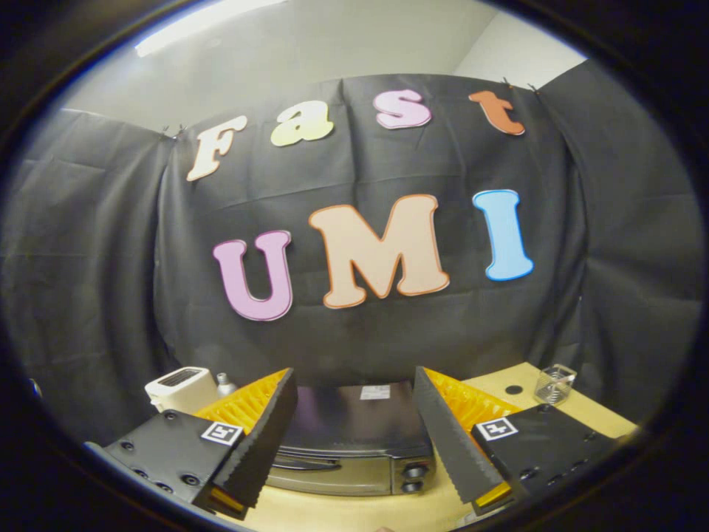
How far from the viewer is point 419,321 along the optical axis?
0.647 m

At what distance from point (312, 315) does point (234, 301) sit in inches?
10.84

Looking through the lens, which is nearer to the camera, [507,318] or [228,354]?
[507,318]

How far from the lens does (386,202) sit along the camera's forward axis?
654 millimetres

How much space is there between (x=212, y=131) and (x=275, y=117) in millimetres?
323

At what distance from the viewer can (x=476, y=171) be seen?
0.631m

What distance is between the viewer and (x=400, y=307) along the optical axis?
0.654m

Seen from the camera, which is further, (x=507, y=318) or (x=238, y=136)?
(x=238, y=136)

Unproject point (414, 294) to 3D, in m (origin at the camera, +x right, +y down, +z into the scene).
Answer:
(0.165, 0.089, 0.647)

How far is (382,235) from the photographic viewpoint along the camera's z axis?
2.137 ft

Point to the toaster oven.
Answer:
(353, 436)

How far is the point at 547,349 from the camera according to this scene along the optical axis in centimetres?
61.0

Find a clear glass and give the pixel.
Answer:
[553, 384]

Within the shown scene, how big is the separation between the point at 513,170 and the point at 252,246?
0.898m

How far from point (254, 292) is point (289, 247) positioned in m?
0.201

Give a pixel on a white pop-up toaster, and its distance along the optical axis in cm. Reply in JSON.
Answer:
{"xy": [179, 388], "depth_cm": 40.9}

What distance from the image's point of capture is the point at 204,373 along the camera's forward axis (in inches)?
21.02

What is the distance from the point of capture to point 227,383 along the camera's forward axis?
487 mm

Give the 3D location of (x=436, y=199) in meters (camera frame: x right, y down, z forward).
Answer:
(0.232, -0.219, 0.642)

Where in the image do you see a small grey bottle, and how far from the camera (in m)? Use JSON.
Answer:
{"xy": [224, 384], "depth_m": 0.478}
